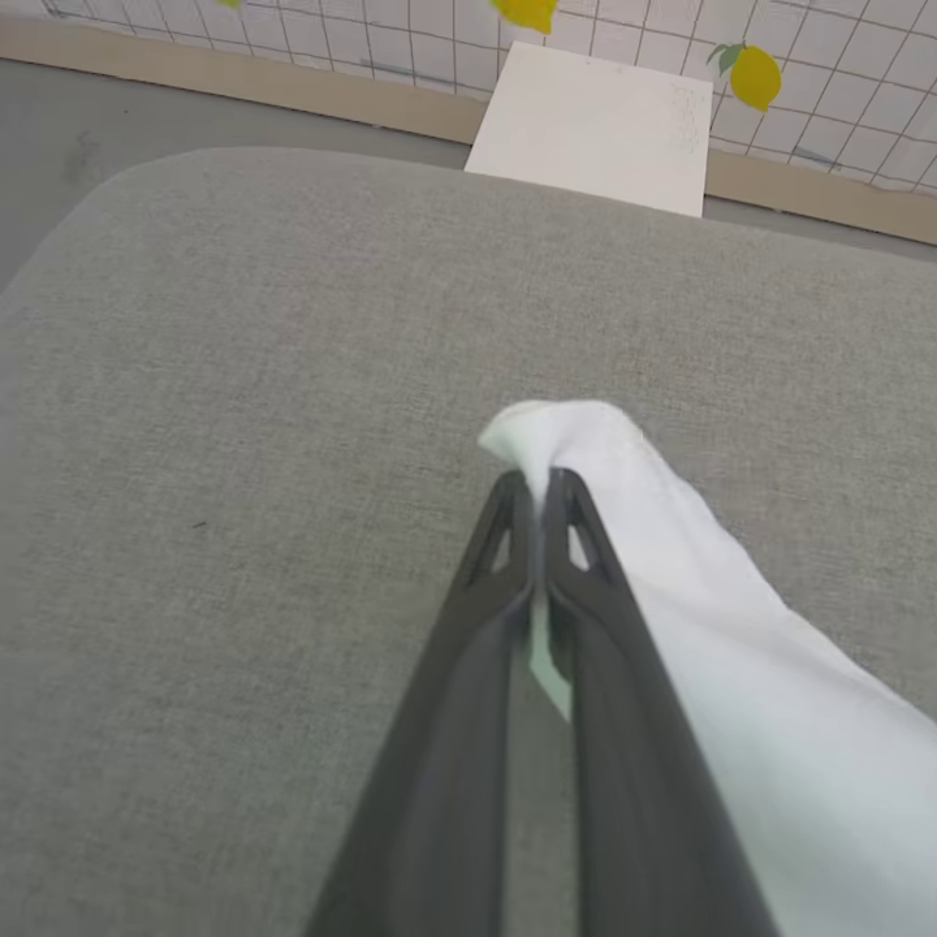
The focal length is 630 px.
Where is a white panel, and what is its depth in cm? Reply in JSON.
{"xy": [597, 122], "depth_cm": 62.6}
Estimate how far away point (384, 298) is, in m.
0.22
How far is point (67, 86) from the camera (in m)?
0.82
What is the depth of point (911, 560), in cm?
18.1
